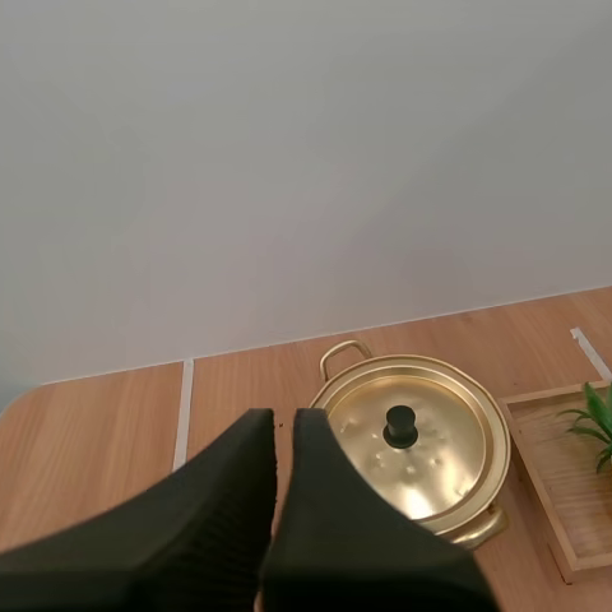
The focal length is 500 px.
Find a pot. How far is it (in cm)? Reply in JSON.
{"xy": [422, 432], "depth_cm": 40.3}
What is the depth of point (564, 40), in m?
0.412
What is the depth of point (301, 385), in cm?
55.1
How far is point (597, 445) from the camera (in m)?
0.448
